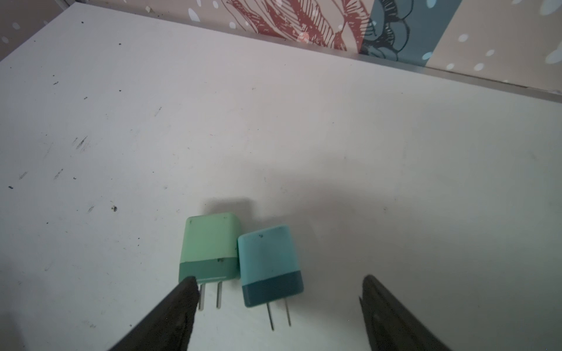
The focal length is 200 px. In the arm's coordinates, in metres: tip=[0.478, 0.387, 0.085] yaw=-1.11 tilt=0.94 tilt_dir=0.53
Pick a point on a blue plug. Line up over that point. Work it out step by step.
Blue plug: pixel (267, 259)
Going straight down, the gripper lands at: (284, 283)
Error right in the picture ~ -0.012 m
Error up in the picture ~ 0.014 m
Picture right, in the arm's axes = (cos(yaw), sin(yaw)) = (cos(-1.11), sin(-1.11)) = (0.445, -0.896)
Picture up, in the arm's axes = (-sin(yaw), cos(yaw)) = (0.896, 0.445)
Move = error right * picture right + error up * picture up = -0.012 * (0.445, -0.896) + 0.014 * (0.896, 0.445) = (0.007, 0.017) m
New position = tip + move = (0.478, 0.387) + (0.007, 0.017) = (0.485, 0.404) m
Length of the move = sqrt(0.007**2 + 0.017**2) = 0.018 m
Lined up before the move (within 0.02 m)? 0.018 < 0.02, so yes
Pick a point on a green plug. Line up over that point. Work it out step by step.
Green plug: pixel (210, 243)
Going straight down, the gripper lands at: (284, 283)
Error right in the picture ~ -0.054 m
Error up in the picture ~ 0.024 m
Picture right, in the arm's axes = (cos(yaw), sin(yaw)) = (cos(-1.11), sin(-1.11)) = (0.445, -0.896)
Picture up, in the arm's axes = (-sin(yaw), cos(yaw)) = (0.896, 0.445)
Move = error right * picture right + error up * picture up = -0.054 * (0.445, -0.896) + 0.024 * (0.896, 0.445) = (-0.003, 0.059) m
New position = tip + move = (0.478, 0.387) + (-0.003, 0.059) = (0.475, 0.446) m
Length of the move = sqrt((-0.003)**2 + 0.059**2) = 0.059 m
Lined up before the move (within 0.02 m)? 0.059 >= 0.02, so no
